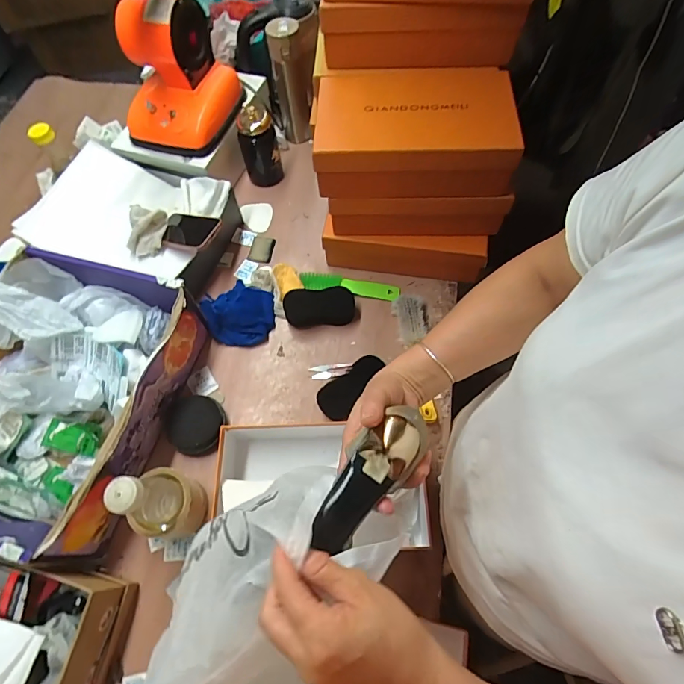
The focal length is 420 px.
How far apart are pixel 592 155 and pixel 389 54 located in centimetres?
59.8

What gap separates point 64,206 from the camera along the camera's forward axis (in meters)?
0.757

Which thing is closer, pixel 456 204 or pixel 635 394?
pixel 635 394

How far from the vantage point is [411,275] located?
0.803m

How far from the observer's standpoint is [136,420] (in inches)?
23.70

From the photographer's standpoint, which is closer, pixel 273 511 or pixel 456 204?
pixel 273 511

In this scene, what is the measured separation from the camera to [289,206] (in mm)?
904

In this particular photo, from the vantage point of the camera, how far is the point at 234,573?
37.0 cm

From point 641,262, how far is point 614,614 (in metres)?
0.199

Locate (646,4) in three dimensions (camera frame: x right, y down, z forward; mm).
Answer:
(594, -660, 824)

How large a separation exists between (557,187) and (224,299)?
0.833 m

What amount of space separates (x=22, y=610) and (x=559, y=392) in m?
0.678

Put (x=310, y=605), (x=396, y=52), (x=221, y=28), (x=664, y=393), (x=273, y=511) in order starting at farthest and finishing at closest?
1. (x=221, y=28)
2. (x=396, y=52)
3. (x=273, y=511)
4. (x=310, y=605)
5. (x=664, y=393)

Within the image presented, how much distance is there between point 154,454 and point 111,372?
0.149 m

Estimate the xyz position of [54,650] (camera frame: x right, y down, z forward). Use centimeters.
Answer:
(-36.2, 38.7, 52.7)

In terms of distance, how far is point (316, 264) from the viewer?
0.843 m

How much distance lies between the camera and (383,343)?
745 mm

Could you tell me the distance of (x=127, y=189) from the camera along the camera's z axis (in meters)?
0.808

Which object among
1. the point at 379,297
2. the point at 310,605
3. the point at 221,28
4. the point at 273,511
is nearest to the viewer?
the point at 310,605

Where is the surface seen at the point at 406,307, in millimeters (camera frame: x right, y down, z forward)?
(113, -62, 744)

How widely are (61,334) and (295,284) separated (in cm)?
39.2

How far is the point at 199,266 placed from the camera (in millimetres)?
839

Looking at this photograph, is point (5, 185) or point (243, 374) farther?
point (5, 185)
